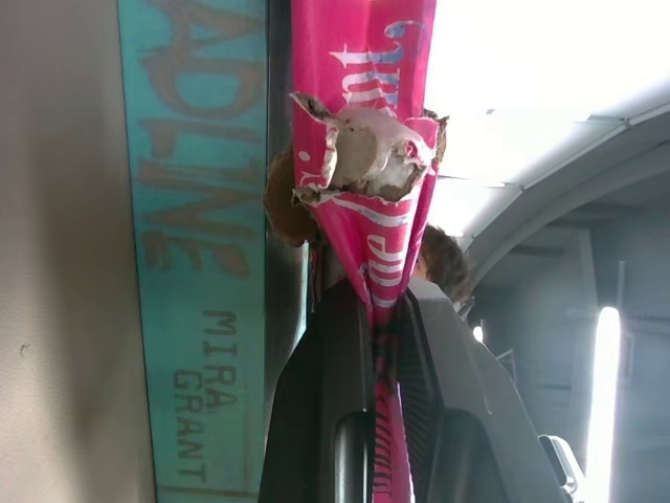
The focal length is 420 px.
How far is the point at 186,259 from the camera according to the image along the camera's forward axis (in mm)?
92

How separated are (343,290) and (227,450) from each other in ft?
0.20

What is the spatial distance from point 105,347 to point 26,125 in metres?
0.04

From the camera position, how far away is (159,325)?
0.315 feet

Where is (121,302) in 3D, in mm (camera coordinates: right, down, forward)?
(-46, 10, 88)

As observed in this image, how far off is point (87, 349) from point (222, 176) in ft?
0.14

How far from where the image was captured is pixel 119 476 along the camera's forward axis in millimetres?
91

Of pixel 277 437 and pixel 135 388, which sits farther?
pixel 135 388

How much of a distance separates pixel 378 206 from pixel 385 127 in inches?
0.50

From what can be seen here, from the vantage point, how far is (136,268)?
0.09m

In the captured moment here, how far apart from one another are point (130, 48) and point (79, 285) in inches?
1.90

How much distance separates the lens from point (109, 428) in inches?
3.40

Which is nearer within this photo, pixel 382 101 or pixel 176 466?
pixel 382 101

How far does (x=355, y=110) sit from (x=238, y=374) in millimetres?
68

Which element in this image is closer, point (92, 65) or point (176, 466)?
point (92, 65)

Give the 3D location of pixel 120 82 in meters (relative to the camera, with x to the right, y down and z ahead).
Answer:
(-0.044, -0.035, 0.083)

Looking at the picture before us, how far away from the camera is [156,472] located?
107mm

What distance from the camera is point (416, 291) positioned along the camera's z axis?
0.08 m

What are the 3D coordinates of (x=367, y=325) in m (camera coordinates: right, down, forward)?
(0.006, 0.013, 0.072)

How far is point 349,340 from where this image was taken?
0.223ft

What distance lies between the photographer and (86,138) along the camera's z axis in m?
0.08
